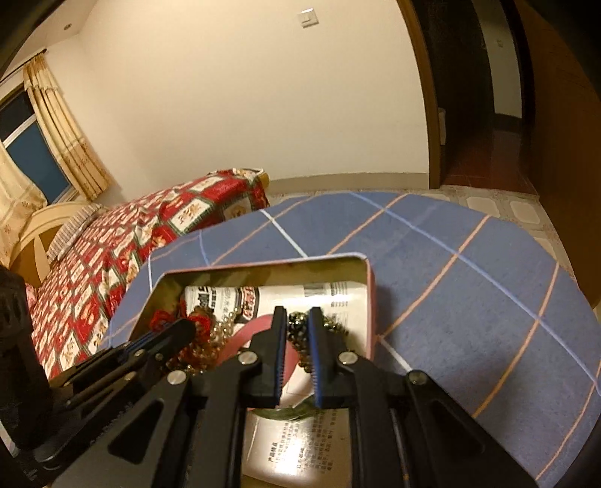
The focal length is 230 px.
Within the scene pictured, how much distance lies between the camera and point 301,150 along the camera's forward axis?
1.244 meters

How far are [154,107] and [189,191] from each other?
1.453 m

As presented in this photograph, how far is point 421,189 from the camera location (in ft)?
3.719

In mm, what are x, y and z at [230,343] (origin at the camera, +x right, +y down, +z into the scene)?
(-50, 69, 168)

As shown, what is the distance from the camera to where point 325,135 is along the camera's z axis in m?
1.122

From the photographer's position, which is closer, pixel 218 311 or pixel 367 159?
pixel 218 311

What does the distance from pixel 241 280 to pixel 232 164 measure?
1.498 meters

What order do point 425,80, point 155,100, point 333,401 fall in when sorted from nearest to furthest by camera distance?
point 333,401
point 425,80
point 155,100

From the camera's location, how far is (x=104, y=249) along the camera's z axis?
1.768 ft

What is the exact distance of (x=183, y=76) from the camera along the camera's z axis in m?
1.005

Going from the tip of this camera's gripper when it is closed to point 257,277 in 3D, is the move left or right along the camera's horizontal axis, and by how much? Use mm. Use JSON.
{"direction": "left", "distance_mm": 30}

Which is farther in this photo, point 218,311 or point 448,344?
point 218,311

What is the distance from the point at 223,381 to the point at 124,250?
474mm

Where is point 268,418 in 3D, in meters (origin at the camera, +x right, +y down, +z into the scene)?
(-0.016, 0.103, 0.119)

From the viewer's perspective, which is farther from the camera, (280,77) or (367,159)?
(367,159)

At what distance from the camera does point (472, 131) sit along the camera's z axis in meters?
1.477

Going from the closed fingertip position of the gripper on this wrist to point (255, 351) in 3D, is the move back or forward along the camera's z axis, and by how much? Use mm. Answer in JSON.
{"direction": "back", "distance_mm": 43}

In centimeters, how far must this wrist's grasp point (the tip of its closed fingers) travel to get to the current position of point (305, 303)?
4.9

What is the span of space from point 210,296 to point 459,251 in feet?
0.749

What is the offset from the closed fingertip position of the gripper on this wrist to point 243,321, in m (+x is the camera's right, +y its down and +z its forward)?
(-0.044, 0.019, 0.059)

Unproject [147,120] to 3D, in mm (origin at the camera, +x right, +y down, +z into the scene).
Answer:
(-1175, -1092, 1334)

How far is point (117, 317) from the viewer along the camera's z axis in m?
0.245

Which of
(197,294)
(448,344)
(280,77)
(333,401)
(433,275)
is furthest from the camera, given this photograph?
(280,77)

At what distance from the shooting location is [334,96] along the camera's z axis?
36.66 inches

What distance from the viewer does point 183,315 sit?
210 millimetres

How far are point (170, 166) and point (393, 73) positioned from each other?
70.35 inches

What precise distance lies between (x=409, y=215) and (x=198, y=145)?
165.5 centimetres
